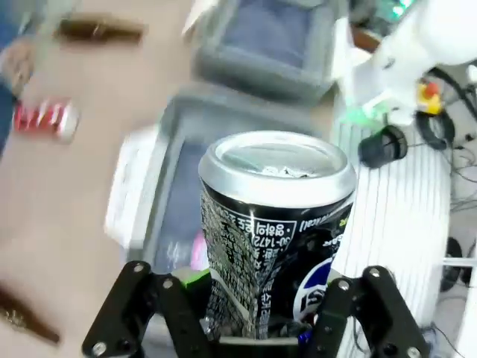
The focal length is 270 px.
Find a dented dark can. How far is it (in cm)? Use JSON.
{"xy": [274, 224], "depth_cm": 8.1}
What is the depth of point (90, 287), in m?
0.368
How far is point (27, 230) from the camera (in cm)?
36.6
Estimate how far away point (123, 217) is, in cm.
30.8
